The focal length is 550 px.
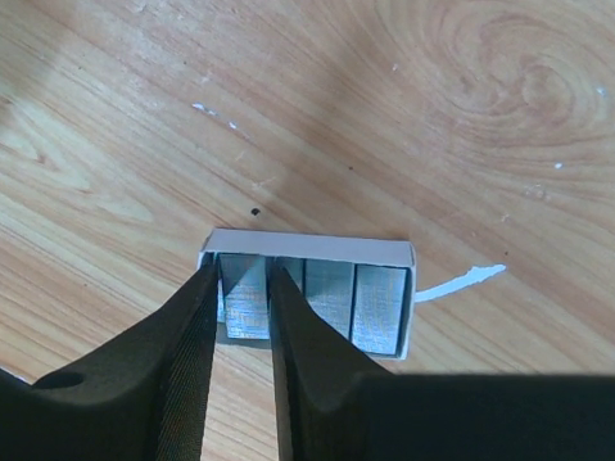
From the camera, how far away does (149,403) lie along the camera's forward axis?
0.220 feet

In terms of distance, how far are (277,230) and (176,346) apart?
0.07 meters

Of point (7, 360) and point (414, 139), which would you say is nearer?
point (414, 139)

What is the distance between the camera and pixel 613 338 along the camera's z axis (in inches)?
6.36

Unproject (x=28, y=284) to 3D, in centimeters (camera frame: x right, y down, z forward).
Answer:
(-8.7, 1.7, 16.7)

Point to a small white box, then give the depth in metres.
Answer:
(308, 244), 0.148 metres

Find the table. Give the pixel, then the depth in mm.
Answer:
(496, 54), 130 mm

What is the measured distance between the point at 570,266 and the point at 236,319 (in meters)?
0.09

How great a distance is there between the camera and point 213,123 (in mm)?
142

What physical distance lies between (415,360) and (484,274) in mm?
34

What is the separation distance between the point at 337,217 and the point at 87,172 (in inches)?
2.77

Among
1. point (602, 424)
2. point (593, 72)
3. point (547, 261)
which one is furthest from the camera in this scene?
point (547, 261)

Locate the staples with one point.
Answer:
(329,301)

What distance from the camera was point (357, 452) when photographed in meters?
0.04

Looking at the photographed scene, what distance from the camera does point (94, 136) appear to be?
14.5 centimetres

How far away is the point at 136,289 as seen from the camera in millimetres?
165

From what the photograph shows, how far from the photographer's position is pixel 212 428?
0.614ft

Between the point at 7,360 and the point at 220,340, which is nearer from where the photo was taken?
the point at 220,340

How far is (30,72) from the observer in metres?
0.14

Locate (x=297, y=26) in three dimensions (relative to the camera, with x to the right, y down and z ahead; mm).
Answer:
(-3, -49, 130)
